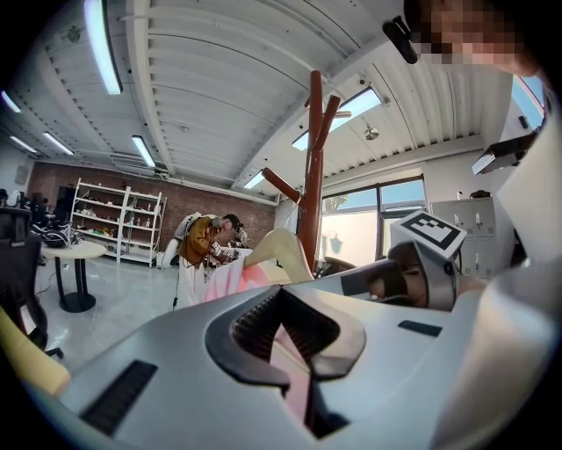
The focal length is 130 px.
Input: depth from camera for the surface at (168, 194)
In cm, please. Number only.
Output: 333.1
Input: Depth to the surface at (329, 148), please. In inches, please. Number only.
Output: 86.9
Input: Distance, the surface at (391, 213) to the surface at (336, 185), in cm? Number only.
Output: 149.0
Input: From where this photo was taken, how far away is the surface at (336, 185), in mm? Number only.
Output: 3299
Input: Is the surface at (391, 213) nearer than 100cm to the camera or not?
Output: no
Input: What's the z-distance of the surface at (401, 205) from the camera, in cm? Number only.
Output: 232.4
